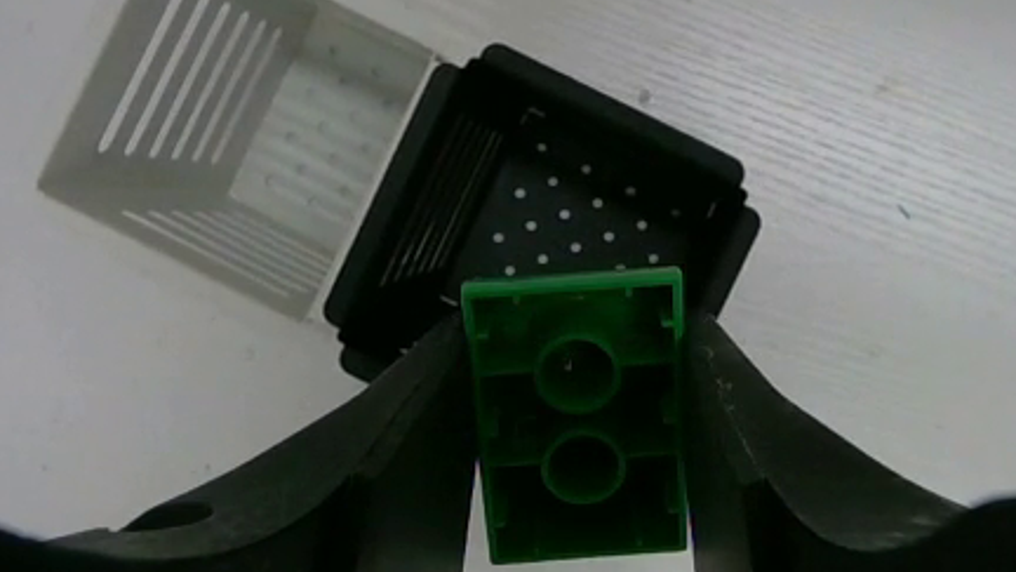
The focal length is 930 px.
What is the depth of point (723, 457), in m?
0.090
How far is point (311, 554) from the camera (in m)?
0.064
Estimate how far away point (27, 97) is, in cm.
33.2
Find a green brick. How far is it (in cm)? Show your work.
Position in the image: (572, 349)
Edges: (570, 277), (589, 554)
Size in the image = sqrt((589 - 570)**2 + (554 - 277)**2) = 278 px
Physical size ~ 4.4 cm
Depth = focal length * physical size / size in the image = 930 * 4.4 / 278 = 14.7 cm
